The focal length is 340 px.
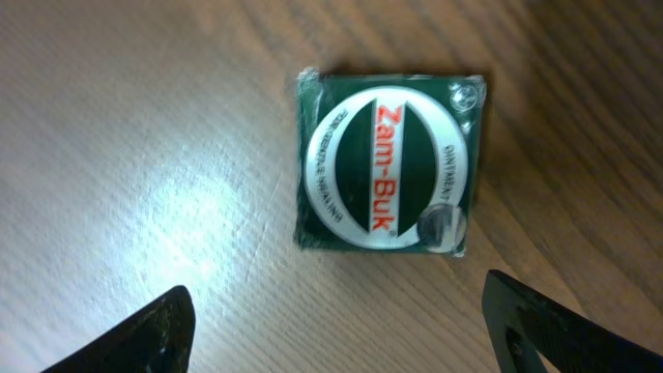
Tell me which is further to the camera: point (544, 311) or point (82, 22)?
point (82, 22)

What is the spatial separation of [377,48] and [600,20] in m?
0.08

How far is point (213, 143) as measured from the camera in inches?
5.63

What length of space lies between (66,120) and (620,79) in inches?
8.98

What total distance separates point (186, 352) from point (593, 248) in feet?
0.53

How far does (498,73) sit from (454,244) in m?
0.07

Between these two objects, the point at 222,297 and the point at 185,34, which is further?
the point at 222,297

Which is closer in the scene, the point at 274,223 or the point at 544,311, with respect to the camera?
the point at 544,311

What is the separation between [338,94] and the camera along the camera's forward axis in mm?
120

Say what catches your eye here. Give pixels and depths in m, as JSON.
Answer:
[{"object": "green square Zam-Buk ointment pack", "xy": [388, 161], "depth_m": 0.123}]

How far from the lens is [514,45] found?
0.13m

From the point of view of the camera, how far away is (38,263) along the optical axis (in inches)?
6.23

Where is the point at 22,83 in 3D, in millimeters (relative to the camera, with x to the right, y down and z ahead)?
(-131, -43, 142)

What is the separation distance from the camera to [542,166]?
0.450 ft

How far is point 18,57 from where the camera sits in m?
0.14

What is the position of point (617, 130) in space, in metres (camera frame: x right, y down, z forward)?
(0.116, -0.022, 0.133)

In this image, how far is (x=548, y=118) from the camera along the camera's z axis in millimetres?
134

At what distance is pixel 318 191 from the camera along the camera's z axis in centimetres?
12.8
